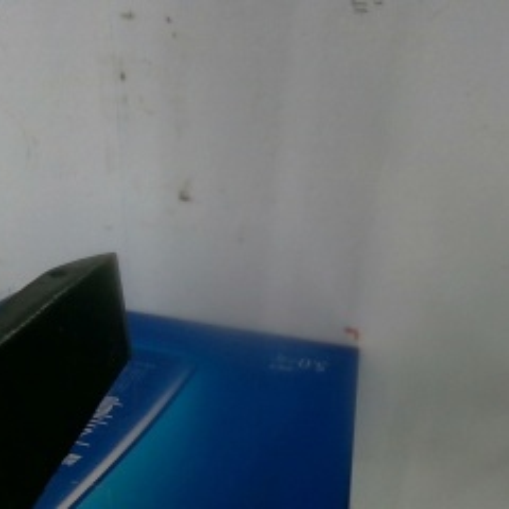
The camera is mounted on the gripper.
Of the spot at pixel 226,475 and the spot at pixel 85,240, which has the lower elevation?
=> The spot at pixel 85,240.
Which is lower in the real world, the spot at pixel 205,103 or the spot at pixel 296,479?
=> The spot at pixel 205,103.
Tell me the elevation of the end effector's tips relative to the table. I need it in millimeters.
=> 160 millimeters.
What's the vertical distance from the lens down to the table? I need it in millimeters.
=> 265 millimeters.
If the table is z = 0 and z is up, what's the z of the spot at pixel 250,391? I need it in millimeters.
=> 62 millimeters.
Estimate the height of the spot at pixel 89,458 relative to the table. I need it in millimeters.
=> 124 millimeters.
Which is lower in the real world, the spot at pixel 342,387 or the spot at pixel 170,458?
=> The spot at pixel 342,387.
